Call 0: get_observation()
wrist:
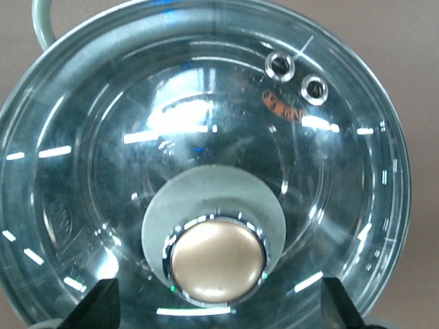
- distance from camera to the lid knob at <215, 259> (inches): 5.9
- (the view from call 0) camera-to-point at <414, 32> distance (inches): 12.4
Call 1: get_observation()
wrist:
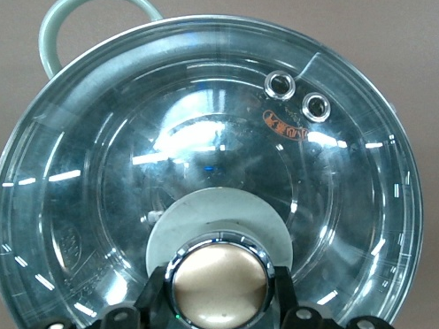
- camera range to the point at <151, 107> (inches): 7.8
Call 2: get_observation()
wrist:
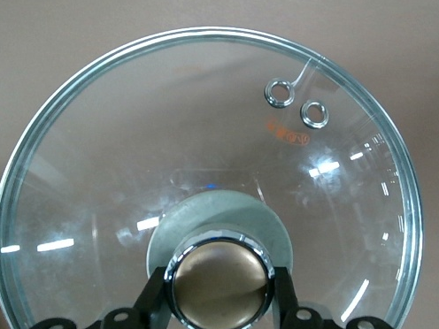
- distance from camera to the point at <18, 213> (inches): 7.7
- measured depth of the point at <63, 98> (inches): 7.4
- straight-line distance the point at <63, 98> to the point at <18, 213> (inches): 2.7
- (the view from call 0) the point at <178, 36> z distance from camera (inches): 7.3
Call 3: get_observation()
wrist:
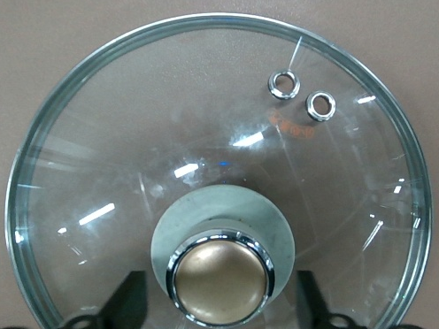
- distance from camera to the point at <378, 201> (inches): 7.7
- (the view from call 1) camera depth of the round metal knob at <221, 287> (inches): 5.6
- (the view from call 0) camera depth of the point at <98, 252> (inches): 8.9
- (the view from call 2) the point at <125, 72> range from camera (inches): 7.8
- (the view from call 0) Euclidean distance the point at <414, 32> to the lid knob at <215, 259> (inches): 12.0
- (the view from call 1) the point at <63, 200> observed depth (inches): 8.0
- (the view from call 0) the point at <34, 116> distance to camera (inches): 7.4
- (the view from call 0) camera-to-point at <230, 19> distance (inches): 7.0
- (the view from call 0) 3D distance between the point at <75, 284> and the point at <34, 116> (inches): 4.2
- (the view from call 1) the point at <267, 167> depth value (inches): 8.1
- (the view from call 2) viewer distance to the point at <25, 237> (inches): 7.9
